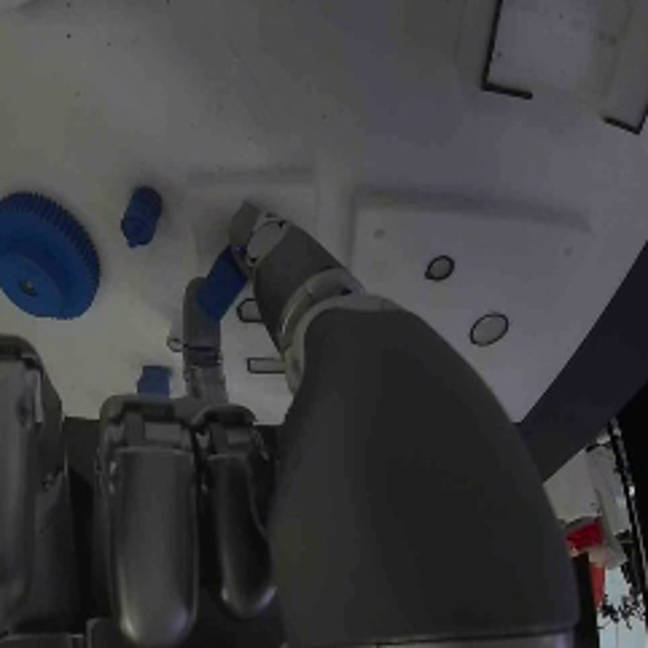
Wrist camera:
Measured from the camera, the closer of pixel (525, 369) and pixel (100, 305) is pixel (100, 305).
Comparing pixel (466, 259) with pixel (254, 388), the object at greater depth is pixel (254, 388).
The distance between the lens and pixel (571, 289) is 18 centimetres.
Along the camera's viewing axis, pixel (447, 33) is 10 centimetres out.
